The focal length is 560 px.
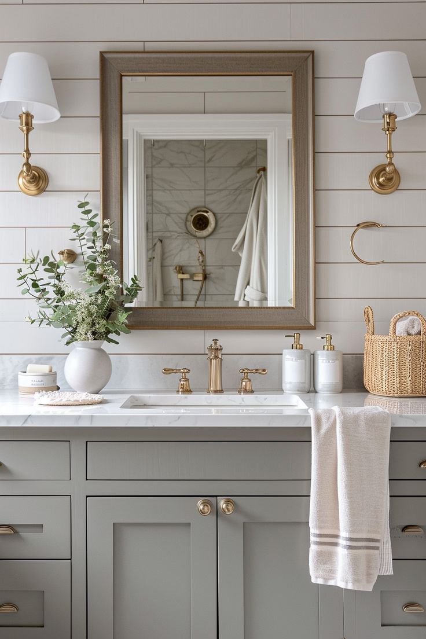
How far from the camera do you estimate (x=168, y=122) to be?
193 cm

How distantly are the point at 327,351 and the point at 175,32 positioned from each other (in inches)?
48.3

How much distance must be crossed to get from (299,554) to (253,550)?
4.6 inches

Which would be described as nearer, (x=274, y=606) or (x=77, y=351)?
(x=274, y=606)

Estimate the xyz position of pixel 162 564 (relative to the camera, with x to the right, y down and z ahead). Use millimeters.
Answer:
(-127, 621, 1410)

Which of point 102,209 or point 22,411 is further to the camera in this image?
point 102,209

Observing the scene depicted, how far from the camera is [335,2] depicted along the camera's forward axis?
1948 mm

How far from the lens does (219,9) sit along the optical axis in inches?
76.6

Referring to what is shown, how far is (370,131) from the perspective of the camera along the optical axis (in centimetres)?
194

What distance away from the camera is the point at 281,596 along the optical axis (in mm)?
1407

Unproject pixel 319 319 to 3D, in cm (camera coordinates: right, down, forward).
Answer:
(37, 0, 195)

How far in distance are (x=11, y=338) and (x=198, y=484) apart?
0.94 metres

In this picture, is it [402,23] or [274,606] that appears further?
[402,23]

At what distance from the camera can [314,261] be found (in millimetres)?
1933

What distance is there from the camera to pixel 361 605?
1410 mm

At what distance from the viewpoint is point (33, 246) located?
1.96m

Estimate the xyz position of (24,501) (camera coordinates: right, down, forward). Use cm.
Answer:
(-48, 46, 142)

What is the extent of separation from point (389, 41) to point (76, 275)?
1372 mm

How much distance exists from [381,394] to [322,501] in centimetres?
50

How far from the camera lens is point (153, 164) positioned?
6.33 ft

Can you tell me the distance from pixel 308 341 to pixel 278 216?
45 cm
